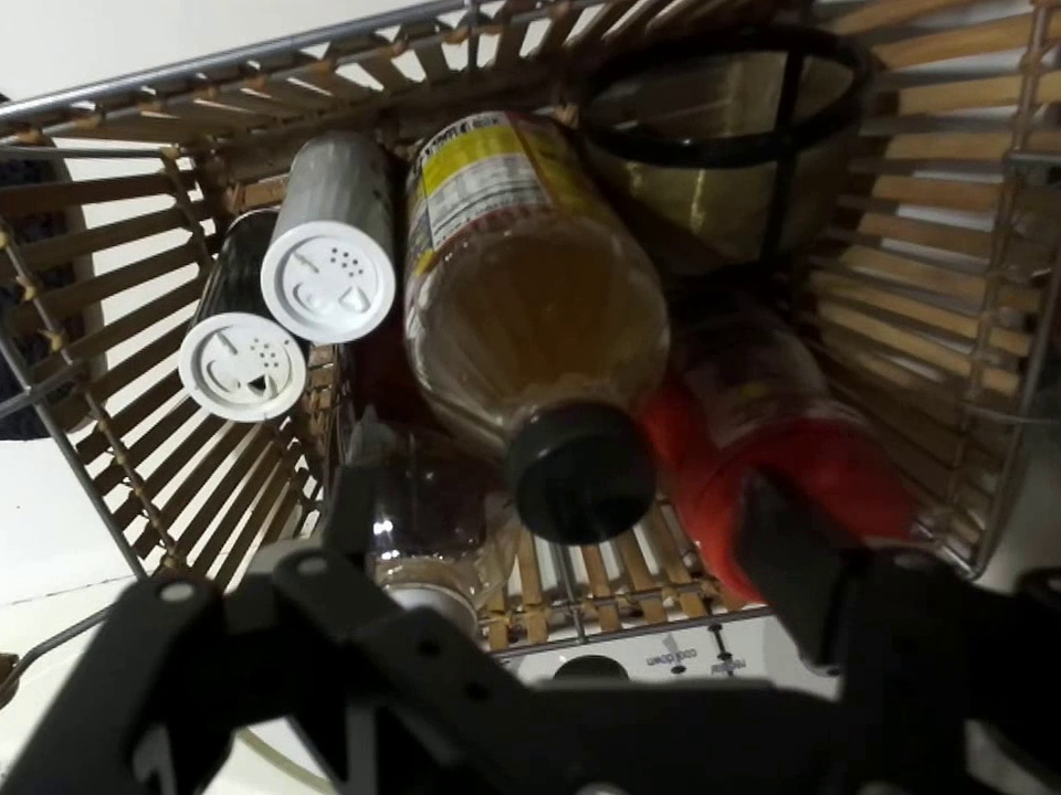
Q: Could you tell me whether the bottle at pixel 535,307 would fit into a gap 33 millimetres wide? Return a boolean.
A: False
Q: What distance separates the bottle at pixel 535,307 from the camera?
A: Roughly 8.0 inches.
